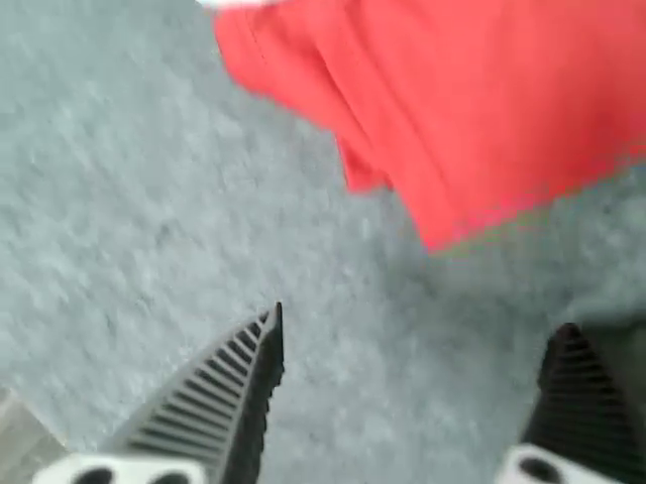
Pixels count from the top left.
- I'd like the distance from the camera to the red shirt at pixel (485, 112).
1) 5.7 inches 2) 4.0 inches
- 1
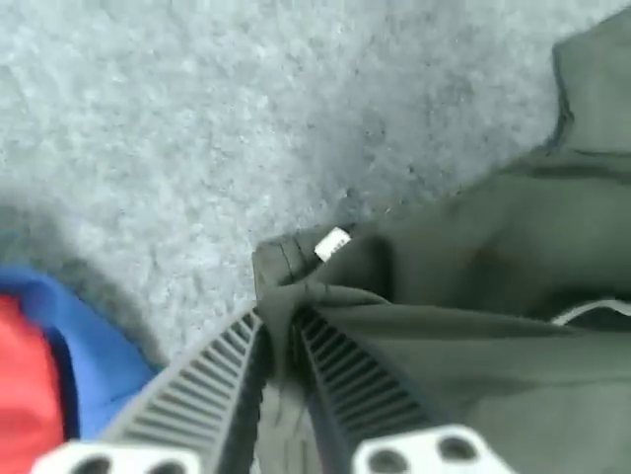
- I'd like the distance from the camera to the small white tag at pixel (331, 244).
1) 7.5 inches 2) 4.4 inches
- 1
